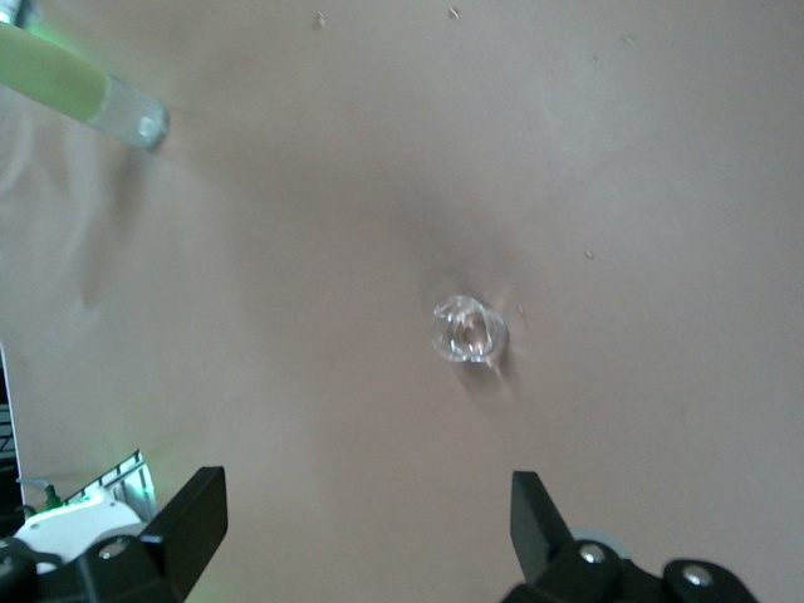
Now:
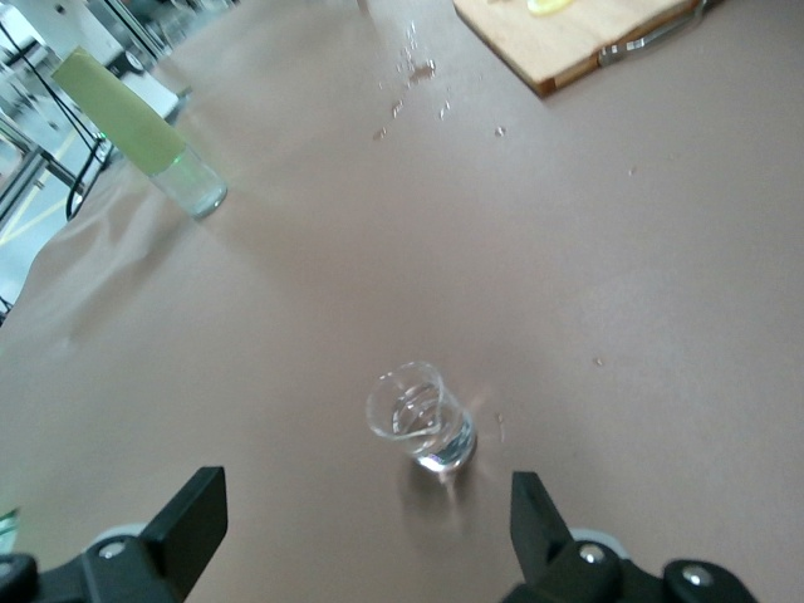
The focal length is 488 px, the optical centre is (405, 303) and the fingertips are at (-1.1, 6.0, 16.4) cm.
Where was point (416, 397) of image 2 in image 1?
[465, 318]
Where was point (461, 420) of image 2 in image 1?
[496, 322]
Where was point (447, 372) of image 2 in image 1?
[470, 281]
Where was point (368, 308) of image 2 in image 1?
[379, 230]
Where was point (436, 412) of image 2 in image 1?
[486, 329]
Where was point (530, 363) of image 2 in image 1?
[536, 263]
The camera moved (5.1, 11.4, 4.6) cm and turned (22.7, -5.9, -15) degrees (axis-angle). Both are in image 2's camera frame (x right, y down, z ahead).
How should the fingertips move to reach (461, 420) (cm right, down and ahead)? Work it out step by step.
Same point in image 1: (496, 322)
Lens distortion: small
Without the rotation = (496, 322) rotated by (-22.7, 5.9, 15) degrees = (526, 566)
Shift in y = 566 - 420 = 146 px
Pixels from centre = 566 - 303 = 263 px
Depth = (focal length * move down - pixels from centre * move ahead) / shift = (488 * 11.4 - 263 * 4.6) / 146 = (5563.2 - 1209.8) / 146 = 4353.4 / 146 = 29.8 cm
Right of the camera = (x - centre x) * depth / focal length = (461 - 405) * 29.8 / 488 = 3.4 cm
Down from the camera = (y - centre y) * depth / focal length = (420 - 303) * 29.8 / 488 = 7.1 cm
Offset = (right, down, depth) - fingertips = (3.4, 7.1, 29.8) - (-1.1, 6.0, 16.4) = (4.5, 1.1, 13.4) cm
Is that point where the fingertips would close? no
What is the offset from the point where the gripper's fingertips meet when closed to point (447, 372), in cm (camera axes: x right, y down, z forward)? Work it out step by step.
Same point in image 1: (470, 281)
Lens distortion: small
Without the rotation = (470, 281) rotated by (-22.7, 5.9, 15) degrees = (506, 508)
Shift in y = 508 - 372 = 136 px
Pixels from centre = 508 - 303 = 205 px
Depth = (focal length * move down - pixels from centre * move ahead) / shift = (488 * 11.4 - 205 * 4.6) / 136 = (5563.2 - 943) / 136 = 4620.2 / 136 = 34.0 cm
Right of the camera = (x - centre x) * depth / focal length = (447 - 405) * 34.0 / 488 = 2.9 cm
Down from the camera = (y - centre y) * depth / focal length = (372 - 303) * 34.0 / 488 = 4.8 cm
Offset = (right, down, depth) - fingertips = (2.9, 4.8, 34.0) - (-1.1, 6.0, 16.4) = (4.0, -1.2, 17.6) cm
Is that point where the fingertips would close? no
